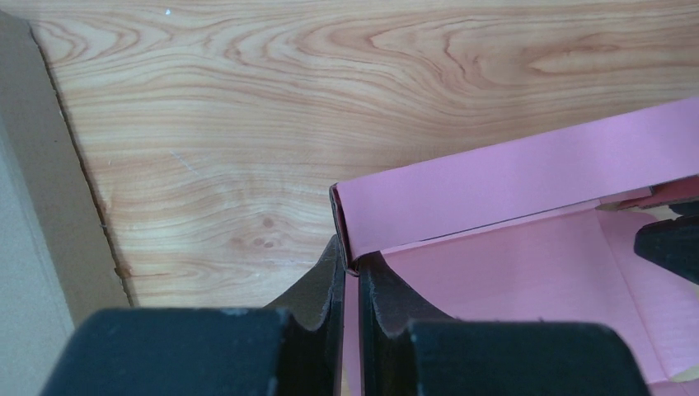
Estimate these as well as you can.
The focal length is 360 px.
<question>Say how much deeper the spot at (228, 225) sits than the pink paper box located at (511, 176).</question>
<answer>Roughly 8.0 cm.</answer>
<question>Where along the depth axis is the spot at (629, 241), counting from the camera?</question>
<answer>Roughly 17.4 cm.</answer>
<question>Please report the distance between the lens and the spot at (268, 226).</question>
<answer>Roughly 18.3 cm.</answer>
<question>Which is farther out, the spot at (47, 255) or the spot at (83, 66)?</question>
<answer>The spot at (83, 66).</answer>
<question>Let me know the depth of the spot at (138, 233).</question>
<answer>Roughly 18.5 cm.</answer>
